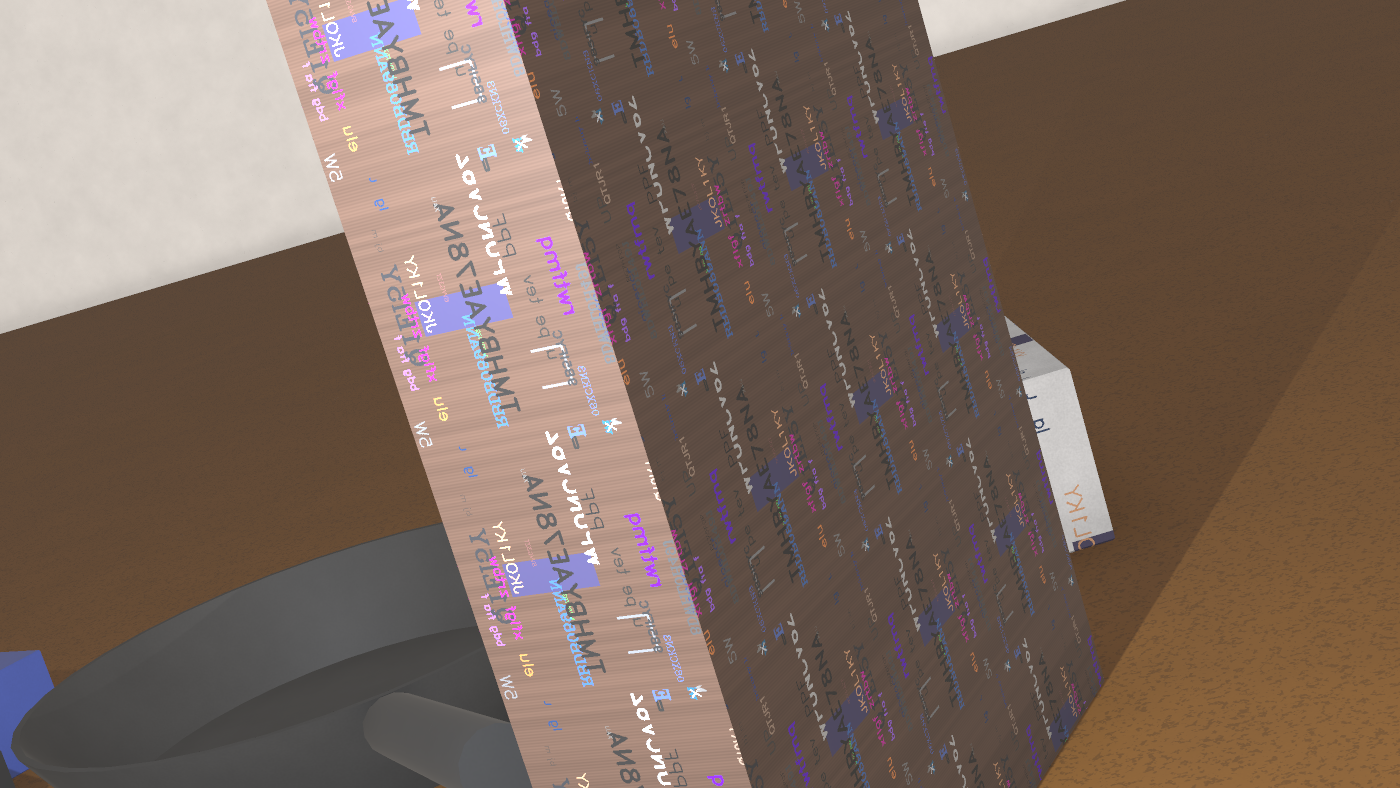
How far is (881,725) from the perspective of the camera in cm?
48.3

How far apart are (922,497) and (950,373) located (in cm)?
4.4

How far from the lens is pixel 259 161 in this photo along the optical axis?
3492 millimetres

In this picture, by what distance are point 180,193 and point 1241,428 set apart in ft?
9.64

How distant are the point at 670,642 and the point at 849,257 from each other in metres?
0.13

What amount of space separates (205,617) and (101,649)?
0.20 metres

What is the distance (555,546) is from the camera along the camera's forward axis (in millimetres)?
430

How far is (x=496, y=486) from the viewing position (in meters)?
0.43

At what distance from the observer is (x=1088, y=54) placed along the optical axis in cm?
259.2

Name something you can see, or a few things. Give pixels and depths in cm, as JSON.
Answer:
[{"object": "pan", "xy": [291, 677], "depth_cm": 87.0}]

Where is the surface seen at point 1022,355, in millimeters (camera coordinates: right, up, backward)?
(122, 15, -766)

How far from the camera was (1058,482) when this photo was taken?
2.410 feet

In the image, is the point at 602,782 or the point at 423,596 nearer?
the point at 602,782

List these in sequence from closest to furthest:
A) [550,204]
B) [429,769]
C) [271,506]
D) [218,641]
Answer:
1. [550,204]
2. [429,769]
3. [218,641]
4. [271,506]

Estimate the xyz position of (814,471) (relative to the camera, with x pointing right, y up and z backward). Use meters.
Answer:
(0.027, -0.018, -0.474)

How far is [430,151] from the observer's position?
0.41 m

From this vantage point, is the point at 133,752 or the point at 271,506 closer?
the point at 133,752

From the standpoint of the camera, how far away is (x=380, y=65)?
412mm
